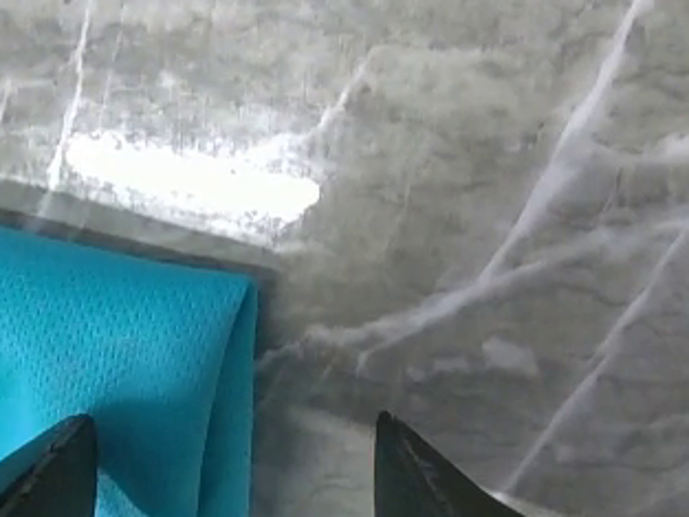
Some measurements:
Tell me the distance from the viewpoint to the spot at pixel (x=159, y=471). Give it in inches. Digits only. 5.6
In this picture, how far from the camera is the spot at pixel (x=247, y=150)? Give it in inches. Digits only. 5.6
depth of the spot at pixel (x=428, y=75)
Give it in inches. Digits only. 5.0
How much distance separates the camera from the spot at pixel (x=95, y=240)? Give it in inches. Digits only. 6.3
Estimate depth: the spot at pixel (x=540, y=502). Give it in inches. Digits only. 5.8
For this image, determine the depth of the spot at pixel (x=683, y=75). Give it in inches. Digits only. 4.6
